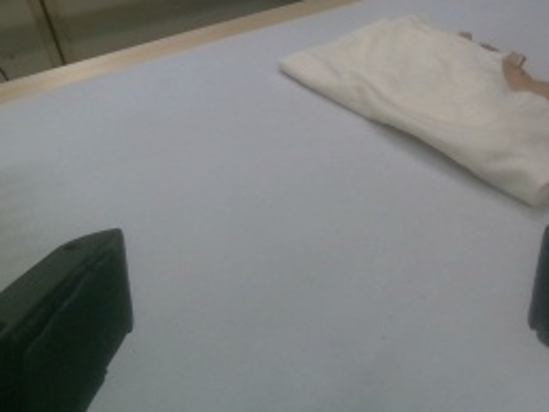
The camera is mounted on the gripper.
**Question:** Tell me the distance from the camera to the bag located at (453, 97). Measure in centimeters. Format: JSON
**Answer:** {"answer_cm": 32.5}

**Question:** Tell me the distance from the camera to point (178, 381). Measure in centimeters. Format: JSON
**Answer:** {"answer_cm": 17.5}

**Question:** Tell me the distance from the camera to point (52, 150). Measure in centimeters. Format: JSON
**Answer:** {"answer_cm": 31.2}

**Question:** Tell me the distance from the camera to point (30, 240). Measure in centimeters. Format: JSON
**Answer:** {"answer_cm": 24.3}

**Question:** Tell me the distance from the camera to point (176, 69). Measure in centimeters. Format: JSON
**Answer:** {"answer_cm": 40.4}

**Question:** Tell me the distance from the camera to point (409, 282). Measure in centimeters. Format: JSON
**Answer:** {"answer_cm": 20.7}

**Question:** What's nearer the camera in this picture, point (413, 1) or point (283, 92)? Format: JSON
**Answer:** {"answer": "point (283, 92)"}

